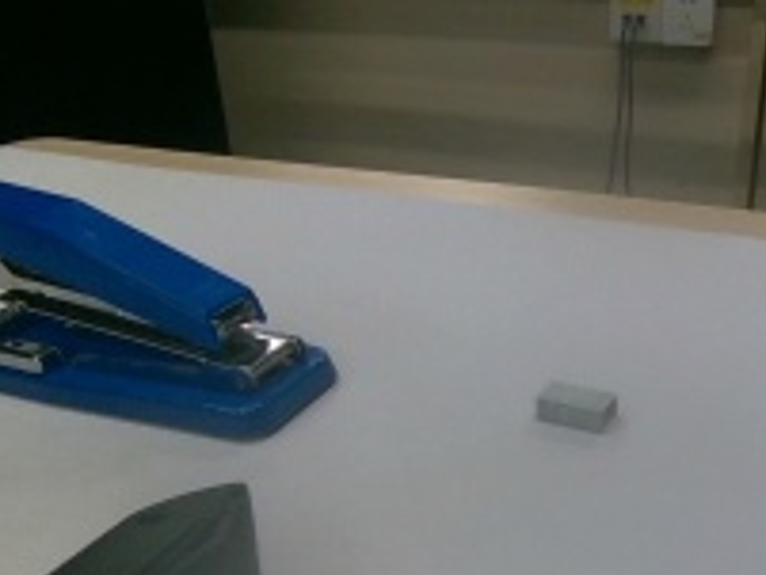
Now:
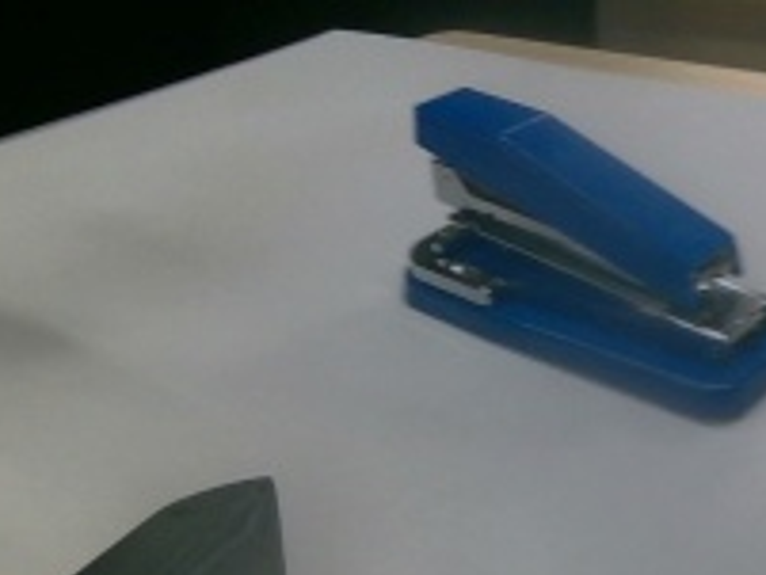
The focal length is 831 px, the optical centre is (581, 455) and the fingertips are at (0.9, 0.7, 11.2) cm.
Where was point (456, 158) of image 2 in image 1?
out of view
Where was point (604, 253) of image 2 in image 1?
[139, 313]
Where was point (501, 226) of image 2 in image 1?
[50, 302]
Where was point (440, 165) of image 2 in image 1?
out of view
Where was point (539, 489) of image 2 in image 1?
[85, 515]
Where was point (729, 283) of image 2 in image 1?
[255, 327]
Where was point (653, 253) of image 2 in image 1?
[179, 307]
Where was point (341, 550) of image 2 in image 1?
out of view
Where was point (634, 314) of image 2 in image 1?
[176, 362]
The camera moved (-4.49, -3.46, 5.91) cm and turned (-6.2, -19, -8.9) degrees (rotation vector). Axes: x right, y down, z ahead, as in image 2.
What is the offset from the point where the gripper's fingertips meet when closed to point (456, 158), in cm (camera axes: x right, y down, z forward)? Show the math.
In image 1: out of view, so can't triangulate
Depth by eye ≈ 25.1 cm
Right of the camera = (x - centre x) × depth / focal length = (456 - 581) × 25.1 / 831 = -3.8 cm
Down from the camera = (y - centre y) × depth / focal length = (158 - 455) × 25.1 / 831 = -9.0 cm
Offset = (right, down, depth) - fingertips = (-3.8, -9.0, 25.1) - (0.9, 0.7, 11.2) = (-4.7, -9.7, 13.9) cm
Between the fingers? no
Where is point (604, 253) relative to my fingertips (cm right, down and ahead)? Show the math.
In image 1: (139, 313)
Lens distortion: small
Corrected for the turn = (139, 313) rotated by (6.2, 19, 8.9) degrees = (472, 196)
Parallax in x = 472 - 604 = -132 px
Pixels from centre = 472 - 581 = -109 px
Depth = (focal length × move right - pixels from centre × move ahead) / parallax = (831 × (-4.49) - (-109) × 5.91) / (-132) = (-3731.19 - (-644.19)) / (-132) = -3087 / (-132) = 23.4 cm
Right of the camera = (x - centre x) × depth / focal length = (604 - 581) × 23.4 / 831 = 0.6 cm
Down from the camera = (y - centre y) × depth / focal length = (253 - 455) × 23.4 / 831 = -5.7 cm
Offset = (right, down, depth) - fingertips = (0.6, -5.7, 23.4) - (0.9, 0.7, 11.2) = (-0.3, -6.4, 12.2) cm
Between the fingers? no
